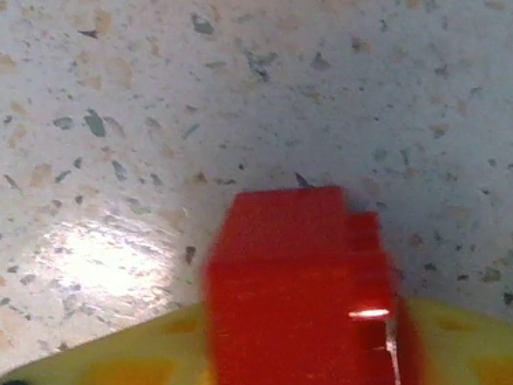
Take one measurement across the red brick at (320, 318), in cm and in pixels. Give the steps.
Real size ≈ 2.4 cm
Endpoints: (207, 325), (395, 315)
Apparent size = √((395 − 207)² + (325 − 315)²) = 188 px
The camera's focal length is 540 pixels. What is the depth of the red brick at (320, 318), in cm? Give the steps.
Depth = focal length × real size ÷ apparent size = 540 × 2.4 ÷ 188 = 6.9 cm
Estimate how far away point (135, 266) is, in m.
0.101
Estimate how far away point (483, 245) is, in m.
0.098
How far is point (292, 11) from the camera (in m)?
0.092
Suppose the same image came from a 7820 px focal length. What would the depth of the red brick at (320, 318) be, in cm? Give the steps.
Depth = focal length × real size ÷ apparent size = 7820 × 2.4 ÷ 188 = 99.8 cm
